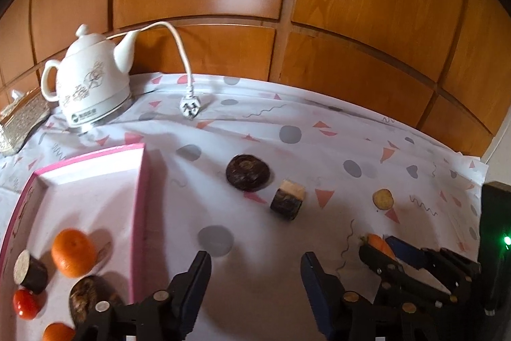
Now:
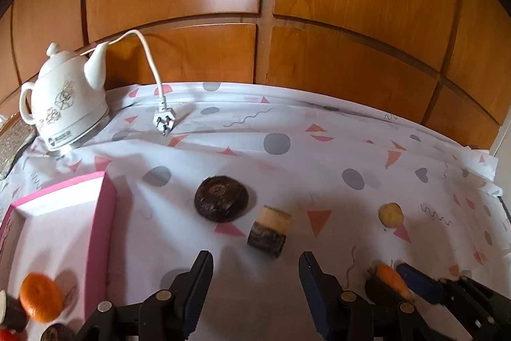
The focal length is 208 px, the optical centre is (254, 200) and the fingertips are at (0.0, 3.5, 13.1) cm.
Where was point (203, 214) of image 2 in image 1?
[232, 183]
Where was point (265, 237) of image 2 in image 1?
[286, 200]
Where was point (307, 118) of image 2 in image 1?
[315, 115]
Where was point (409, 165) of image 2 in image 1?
[401, 162]
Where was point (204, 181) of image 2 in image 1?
[235, 157]
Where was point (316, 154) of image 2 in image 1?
[322, 146]
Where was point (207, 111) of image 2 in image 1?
[227, 102]
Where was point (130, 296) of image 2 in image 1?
[169, 248]
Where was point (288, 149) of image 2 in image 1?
[299, 140]
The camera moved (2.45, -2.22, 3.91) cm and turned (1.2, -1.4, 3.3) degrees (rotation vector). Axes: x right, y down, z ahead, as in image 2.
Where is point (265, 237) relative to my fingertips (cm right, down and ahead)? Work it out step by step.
In image 1: (286, 200)
Lens distortion: small
With the camera's turn undone = (286, 200) rotated by (-1.2, 1.4, -3.3) degrees = (291, 202)
Disparity in y = 202 - 237 = -35 px
Pixels from centre = 202 - 200 = 2 px
Depth = (focal length · move down - pixels from centre · move ahead) / disparity = (208 · (-2.22) - 2 · 3.91) / (-35) = (-461.76 - 7.82) / (-35) = -469.58 / (-35) = 13.4 cm
Right of the camera = (x - centre x) · depth / focal length = (265 - 254) · 13.4 / 208 = 0.7 cm
Down from the camera = (y - centre y) · depth / focal length = (237 - 200) · 13.4 / 208 = 2.4 cm
From the fingertips = (right, down, depth) - fingertips = (0.7, 2.4, 13.4) - (0.0, 3.5, 13.1) = (0.7, -1.1, 0.3) cm
Between the fingers? maybe
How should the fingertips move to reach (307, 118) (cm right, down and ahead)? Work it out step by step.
In image 1: (315, 115)
Lens distortion: small
With the camera's turn undone = (315, 115) rotated by (-1.2, 1.4, -3.3) degrees = (315, 116)
Disparity in x = 315 - 307 = 8 px, too small to triangulate
Estimated depth ≈ 30.2 cm
Right of the camera ≈ 8.4 cm
Down from the camera ≈ -13.0 cm
From the fingertips = (right, down, depth) - fingertips = (8.4, -13.0, 30.2) - (0.0, 3.5, 13.1) = (8.4, -16.5, 17.1) cm
Between the fingers? no
